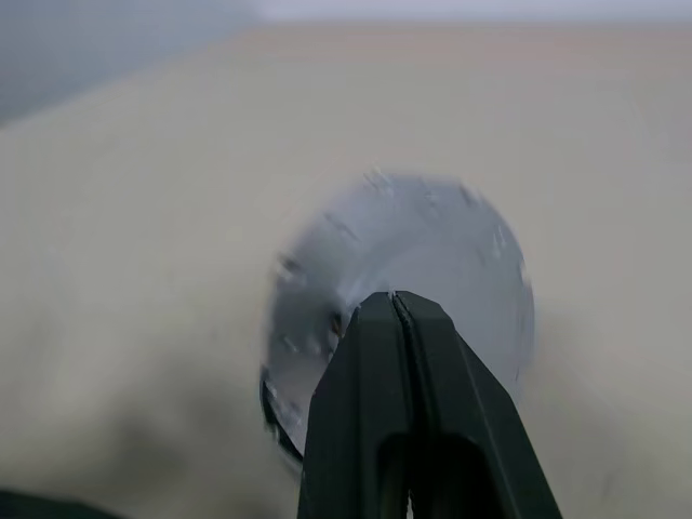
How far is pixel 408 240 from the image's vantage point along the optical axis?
103 millimetres

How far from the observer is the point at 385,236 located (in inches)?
4.08

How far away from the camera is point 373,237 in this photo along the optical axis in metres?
0.10

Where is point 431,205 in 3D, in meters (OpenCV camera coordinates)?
(0.023, -0.013, 0.105)

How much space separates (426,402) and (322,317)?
45 millimetres

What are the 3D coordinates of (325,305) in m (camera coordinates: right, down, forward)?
(-0.004, 0.011, 0.105)

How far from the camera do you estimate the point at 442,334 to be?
0.239ft

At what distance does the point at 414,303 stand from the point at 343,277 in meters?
0.03

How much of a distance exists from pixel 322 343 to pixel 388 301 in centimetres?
2.2

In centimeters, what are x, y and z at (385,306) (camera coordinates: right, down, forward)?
(0.9, 0.9, 8.3)

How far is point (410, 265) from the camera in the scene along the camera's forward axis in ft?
0.34

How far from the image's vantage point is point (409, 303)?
0.274 feet

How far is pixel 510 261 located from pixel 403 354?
0.05 metres

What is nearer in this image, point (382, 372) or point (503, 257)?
point (382, 372)

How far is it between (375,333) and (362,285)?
0.104ft

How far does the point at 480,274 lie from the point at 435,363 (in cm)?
4.8

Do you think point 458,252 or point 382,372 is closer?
point 382,372

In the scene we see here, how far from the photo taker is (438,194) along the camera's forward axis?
10.7cm

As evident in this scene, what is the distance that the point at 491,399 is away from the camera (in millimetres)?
64

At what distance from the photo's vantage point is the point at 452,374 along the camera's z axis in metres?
0.07
